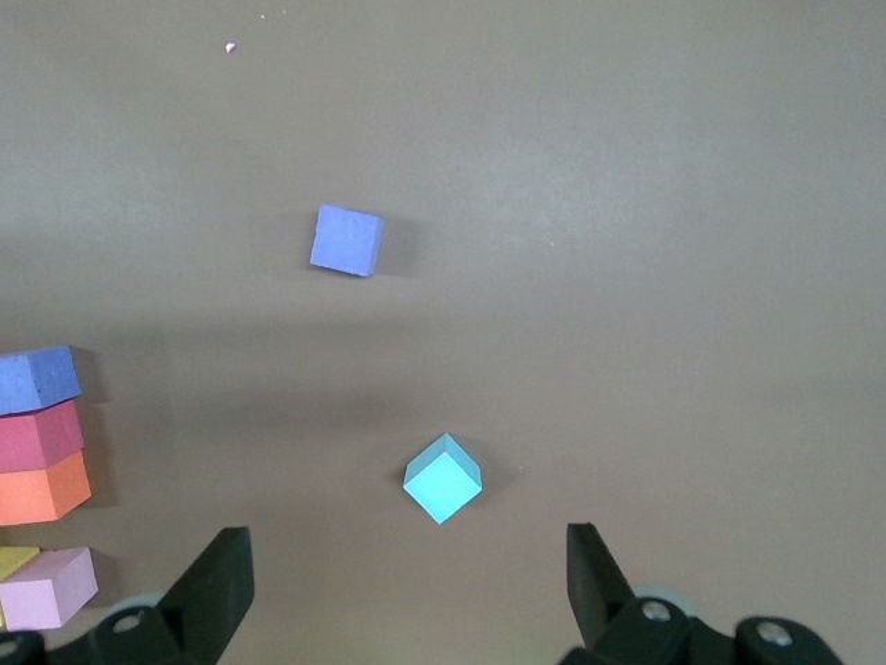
(1) Lateral shift needed to align the end effector with the light-blue cube at column 440, row 481 (inches)?
Solution: right by 0.4 inches
(2) how far is the light-blue cube at column 440, row 481 in front of gripper along the direction its pointing
Give it in inches.
Solution: 15.3 inches
